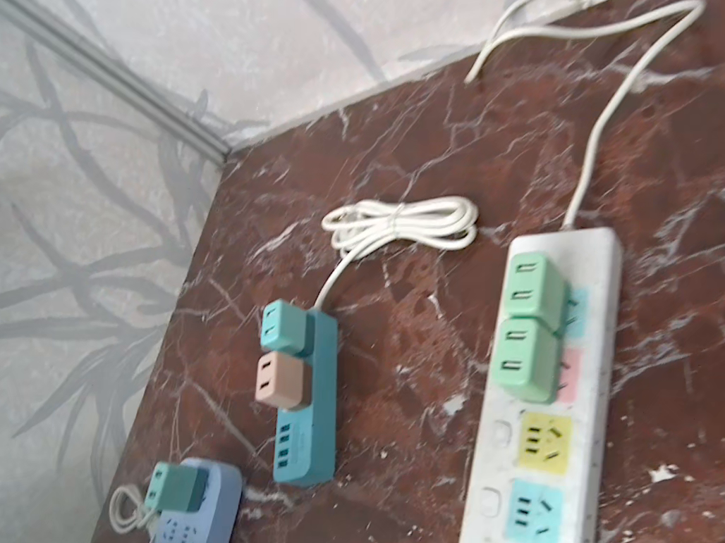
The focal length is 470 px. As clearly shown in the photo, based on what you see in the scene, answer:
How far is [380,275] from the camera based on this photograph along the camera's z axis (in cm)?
50.2

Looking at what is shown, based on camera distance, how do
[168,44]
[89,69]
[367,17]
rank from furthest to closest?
1. [89,69]
2. [168,44]
3. [367,17]

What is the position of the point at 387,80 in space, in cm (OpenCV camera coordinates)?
(3.9, -24.3, 67.6)

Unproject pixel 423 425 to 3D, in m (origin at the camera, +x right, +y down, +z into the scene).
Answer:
(0.053, 0.123, 0.393)

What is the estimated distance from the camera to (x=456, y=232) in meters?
0.442

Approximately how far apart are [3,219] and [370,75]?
541 mm

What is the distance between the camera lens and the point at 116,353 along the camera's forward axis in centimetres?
81.1

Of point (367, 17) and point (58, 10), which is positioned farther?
point (58, 10)

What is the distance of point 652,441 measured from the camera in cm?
27.3

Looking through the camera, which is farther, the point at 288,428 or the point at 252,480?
the point at 252,480

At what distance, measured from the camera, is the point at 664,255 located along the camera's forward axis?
31.4 cm

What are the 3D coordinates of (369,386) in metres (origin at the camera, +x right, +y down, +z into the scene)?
(0.008, 0.104, 0.453)

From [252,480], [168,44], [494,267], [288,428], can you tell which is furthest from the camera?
[168,44]

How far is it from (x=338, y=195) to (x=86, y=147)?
0.447 meters

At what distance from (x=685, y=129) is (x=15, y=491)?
899 mm

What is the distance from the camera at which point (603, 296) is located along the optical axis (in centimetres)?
30.2

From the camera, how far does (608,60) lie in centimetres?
41.4

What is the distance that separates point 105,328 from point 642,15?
81.6cm

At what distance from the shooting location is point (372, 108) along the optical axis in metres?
0.642

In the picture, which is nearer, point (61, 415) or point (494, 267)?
point (494, 267)

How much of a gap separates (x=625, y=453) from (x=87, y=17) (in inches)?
33.25

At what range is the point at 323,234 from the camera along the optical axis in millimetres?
602

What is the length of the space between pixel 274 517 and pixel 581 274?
1.180 ft
